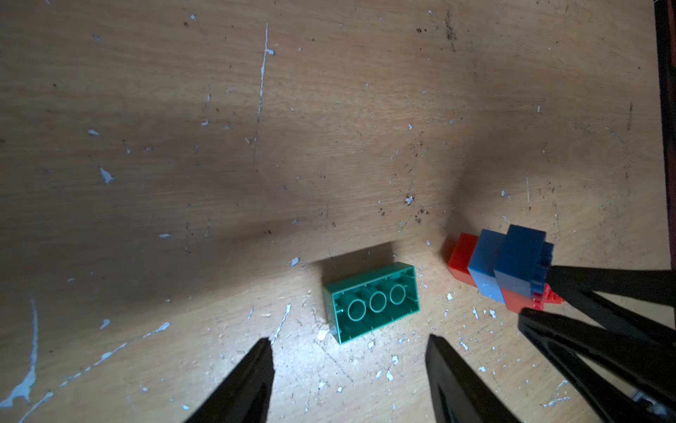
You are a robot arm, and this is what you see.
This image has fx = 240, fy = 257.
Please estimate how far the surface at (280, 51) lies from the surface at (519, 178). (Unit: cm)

About 25.6 centimetres

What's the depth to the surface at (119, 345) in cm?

About 12.4 centimetres

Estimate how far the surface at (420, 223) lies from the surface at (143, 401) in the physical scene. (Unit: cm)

About 20.7 centimetres

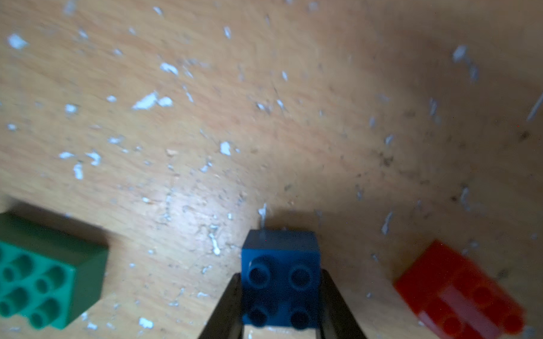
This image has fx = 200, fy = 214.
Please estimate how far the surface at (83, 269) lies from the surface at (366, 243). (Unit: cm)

About 13.9 centimetres

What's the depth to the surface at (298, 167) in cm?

About 9.9 centimetres

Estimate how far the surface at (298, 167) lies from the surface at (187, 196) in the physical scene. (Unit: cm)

About 5.9 centimetres

